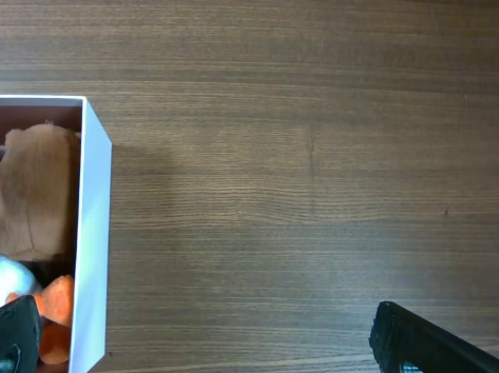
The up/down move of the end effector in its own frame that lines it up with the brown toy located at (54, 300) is 8.5 cm down.
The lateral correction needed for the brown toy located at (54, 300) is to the left.
